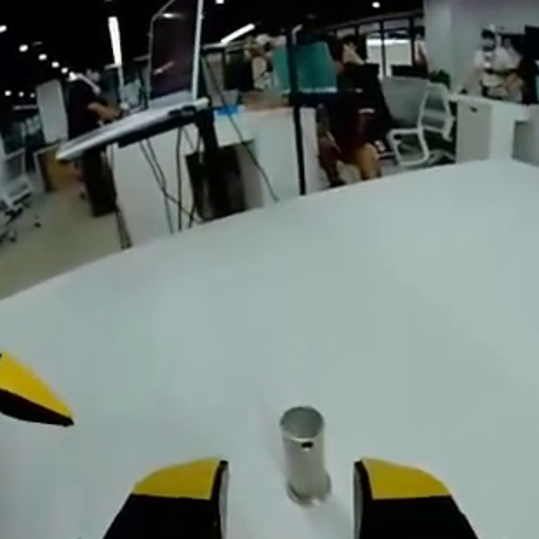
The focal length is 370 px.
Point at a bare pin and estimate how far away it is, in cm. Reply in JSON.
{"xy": [303, 456], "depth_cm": 15.7}
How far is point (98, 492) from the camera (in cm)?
19.8
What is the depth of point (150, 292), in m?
0.40
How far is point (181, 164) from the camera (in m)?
1.86
